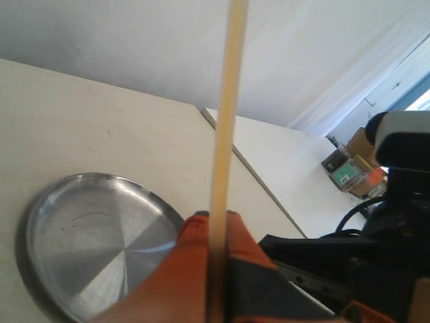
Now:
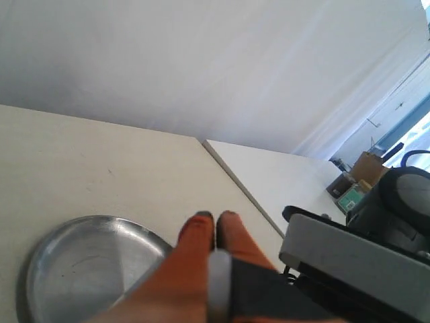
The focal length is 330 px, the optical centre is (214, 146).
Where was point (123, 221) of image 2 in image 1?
[123, 180]
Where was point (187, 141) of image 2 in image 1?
[185, 108]
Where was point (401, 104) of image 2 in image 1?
[398, 84]
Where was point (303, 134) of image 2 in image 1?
[301, 108]
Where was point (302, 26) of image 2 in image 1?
out of view
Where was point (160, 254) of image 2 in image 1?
[160, 213]
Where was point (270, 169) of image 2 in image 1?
[267, 141]
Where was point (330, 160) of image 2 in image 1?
[326, 137]
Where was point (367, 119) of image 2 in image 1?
[364, 98]
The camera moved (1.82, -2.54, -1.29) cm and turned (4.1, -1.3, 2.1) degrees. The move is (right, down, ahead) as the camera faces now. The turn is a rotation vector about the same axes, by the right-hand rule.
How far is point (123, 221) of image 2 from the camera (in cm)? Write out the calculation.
In image 1: (123, 180)
Lens distortion: small
Without the rotation = (123, 180) rotated by (-4.1, 1.3, -2.1) degrees = (132, 207)
Parallax in y = 207 - 221 = -14 px
Pixels from centre = 207 - 146 = 61 px
Depth = (focal length * move down - pixels from centre * move ahead) / parallax = (330 * (-2.54) - 61 * (-1.29)) / (-14) = (-838.2 - (-78.69)) / (-14) = -759.51 / (-14) = 54.3 cm
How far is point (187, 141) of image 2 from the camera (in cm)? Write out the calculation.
In image 1: (185, 108)
Lens distortion: small
Without the rotation = (185, 108) rotated by (-4.1, 1.3, -2.1) degrees = (192, 133)
Parallax in y = 133 - 141 = -8 px, too small to triangulate
Estimated depth ≈ 102.7 cm
